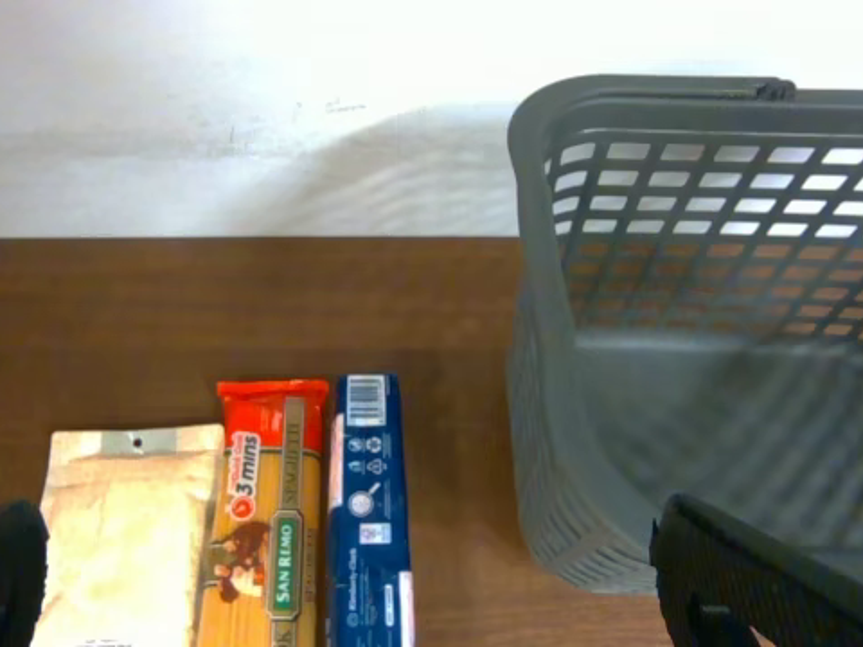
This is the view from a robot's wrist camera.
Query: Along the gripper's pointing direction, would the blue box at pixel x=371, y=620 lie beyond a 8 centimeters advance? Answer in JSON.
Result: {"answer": true}
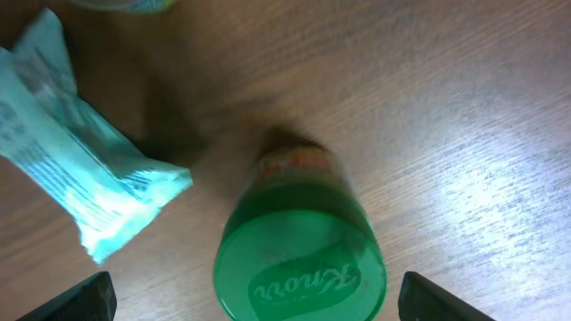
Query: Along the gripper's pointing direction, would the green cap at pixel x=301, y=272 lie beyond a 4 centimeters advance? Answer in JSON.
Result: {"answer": false}
